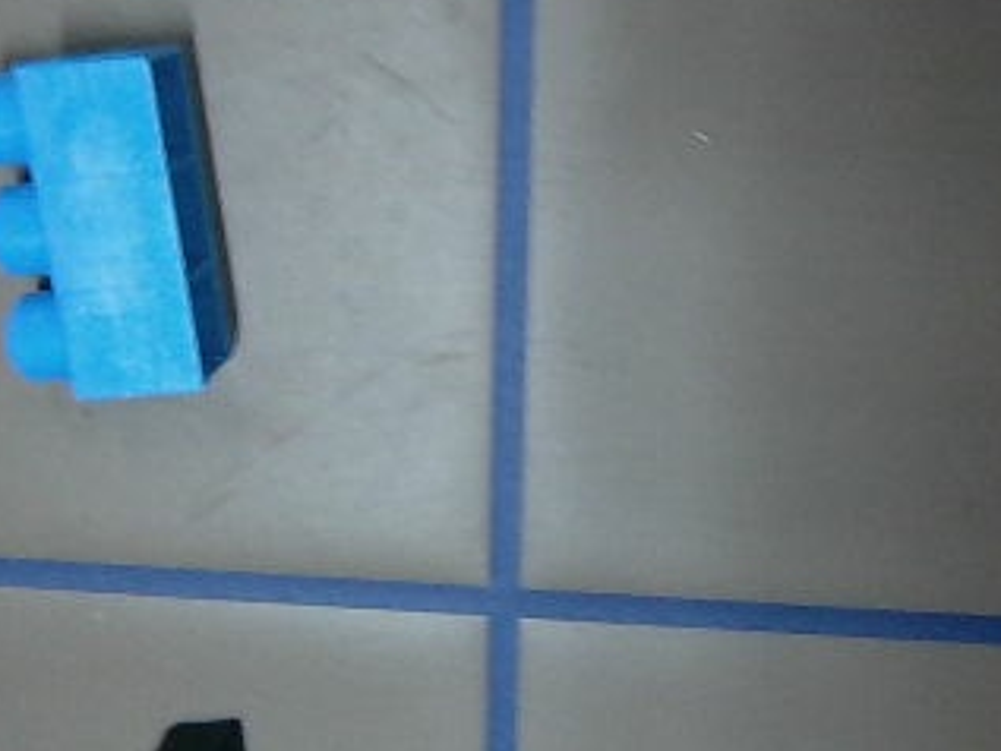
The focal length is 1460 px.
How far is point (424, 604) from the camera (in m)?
0.461
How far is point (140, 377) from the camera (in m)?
0.417
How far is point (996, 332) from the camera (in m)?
0.437
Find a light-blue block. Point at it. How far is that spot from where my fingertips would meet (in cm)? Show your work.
Where the fingertips would meet: at (702, 736), depth ≈ 16.0 cm
Light-blue block: at (115, 222), depth ≈ 40.6 cm
Ahead = object depth − fingertip depth = 40.6 − 16.0 = 24.6 cm
Right of the fingertips ≈ -14.4 cm
Down from the fingertips ≈ -5.4 cm
Total distance = √(ahead² + right² + down²) = √(24.6² + (-14.4)² + (-5.4)²) = 29.0 cm
